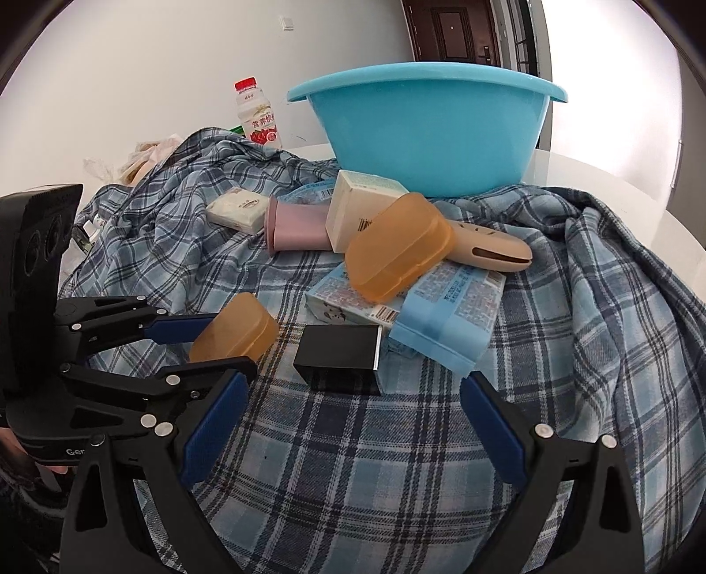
1. Between the black box at x=340, y=353 and the surface at x=507, y=296, how much farther out is the latter? A rough figure will do. Answer in a sentence.
The camera's distance to the surface at x=507, y=296 is greater than its distance to the black box at x=340, y=353 by 3 cm.
2. Tell me how far into the scene the surface at x=407, y=311 sits, measured from the camera. A rough figure will do. Answer in a sentence.
The estimated depth of the surface at x=407, y=311 from the camera is 11 cm.
3. The surface at x=314, y=421 and the surface at x=279, y=230: how much farther off is the second one? A rough figure will do. Answer in a sentence.
From the viewpoint, the surface at x=279, y=230 is farther than the surface at x=314, y=421 by approximately 8 cm.
